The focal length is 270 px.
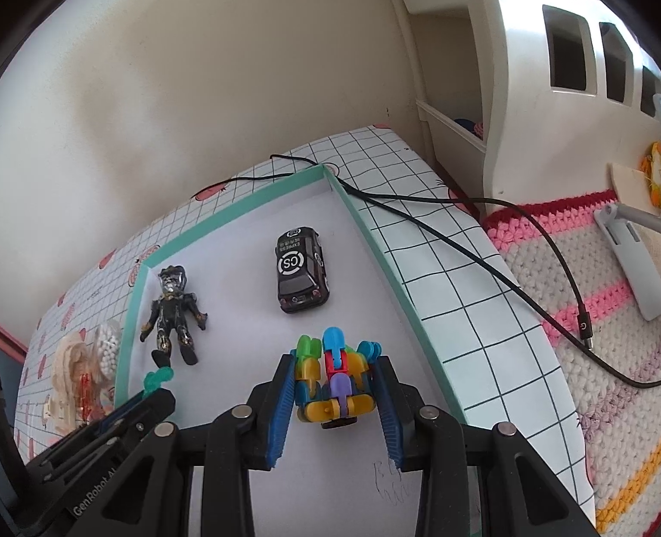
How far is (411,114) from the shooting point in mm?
415

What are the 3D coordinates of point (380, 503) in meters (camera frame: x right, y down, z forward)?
(0.026, 0.121, 0.096)

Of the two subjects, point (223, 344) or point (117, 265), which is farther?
point (117, 265)

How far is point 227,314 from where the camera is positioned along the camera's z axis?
0.203 meters

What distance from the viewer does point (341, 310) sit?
0.578 ft

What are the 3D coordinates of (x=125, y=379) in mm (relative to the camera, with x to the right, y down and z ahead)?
(-181, 93, 167)

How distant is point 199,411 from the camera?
15.7 cm

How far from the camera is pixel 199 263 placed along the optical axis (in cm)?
25.8

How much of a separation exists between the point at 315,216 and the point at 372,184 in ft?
0.237

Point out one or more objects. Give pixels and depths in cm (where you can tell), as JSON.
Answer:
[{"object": "crocheted mat", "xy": [588, 296]}, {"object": "black cable", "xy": [477, 231]}, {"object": "block toy", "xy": [334, 383], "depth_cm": 9.5}]

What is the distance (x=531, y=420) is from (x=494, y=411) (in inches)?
0.99

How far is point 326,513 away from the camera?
0.320 feet

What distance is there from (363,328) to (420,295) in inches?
1.78

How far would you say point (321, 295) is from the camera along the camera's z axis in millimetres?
173

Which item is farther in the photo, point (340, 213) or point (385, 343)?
point (340, 213)

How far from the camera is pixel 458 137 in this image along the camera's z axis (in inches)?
12.38

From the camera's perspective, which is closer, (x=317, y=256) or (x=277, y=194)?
(x=317, y=256)

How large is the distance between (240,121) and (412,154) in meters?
0.293
